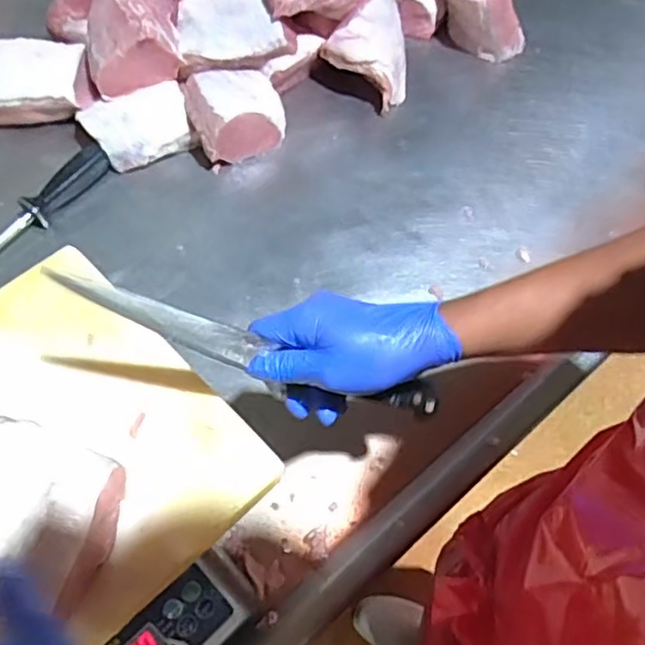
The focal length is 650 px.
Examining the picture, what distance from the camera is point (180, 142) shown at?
86.1 centimetres

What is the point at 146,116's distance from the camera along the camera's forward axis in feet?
2.806

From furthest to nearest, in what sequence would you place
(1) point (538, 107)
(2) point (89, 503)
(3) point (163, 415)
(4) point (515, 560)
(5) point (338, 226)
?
1. (1) point (538, 107)
2. (5) point (338, 226)
3. (3) point (163, 415)
4. (2) point (89, 503)
5. (4) point (515, 560)

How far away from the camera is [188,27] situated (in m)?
0.876

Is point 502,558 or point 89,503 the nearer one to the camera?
point 502,558

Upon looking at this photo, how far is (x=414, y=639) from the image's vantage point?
1.292 meters

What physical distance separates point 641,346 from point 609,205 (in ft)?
1.437

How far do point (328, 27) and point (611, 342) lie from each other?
2.115 ft

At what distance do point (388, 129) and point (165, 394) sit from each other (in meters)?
0.538

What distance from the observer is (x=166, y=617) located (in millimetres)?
527

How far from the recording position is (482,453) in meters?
0.636

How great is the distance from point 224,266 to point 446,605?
52.6cm

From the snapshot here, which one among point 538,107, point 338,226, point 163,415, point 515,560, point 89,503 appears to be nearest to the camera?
point 515,560

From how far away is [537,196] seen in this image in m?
0.849

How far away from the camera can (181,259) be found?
2.563 ft

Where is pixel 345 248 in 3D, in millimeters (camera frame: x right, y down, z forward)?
(28, -90, 797)

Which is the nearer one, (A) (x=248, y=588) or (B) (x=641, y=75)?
(A) (x=248, y=588)

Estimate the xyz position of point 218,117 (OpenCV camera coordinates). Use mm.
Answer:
(-130, -255, 816)

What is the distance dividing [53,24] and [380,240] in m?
0.603

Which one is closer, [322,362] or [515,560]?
[515,560]

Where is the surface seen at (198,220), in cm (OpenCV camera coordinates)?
(-15.6, -12.8, 82.3)

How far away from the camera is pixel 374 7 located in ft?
2.885

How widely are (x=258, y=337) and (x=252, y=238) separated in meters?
0.361
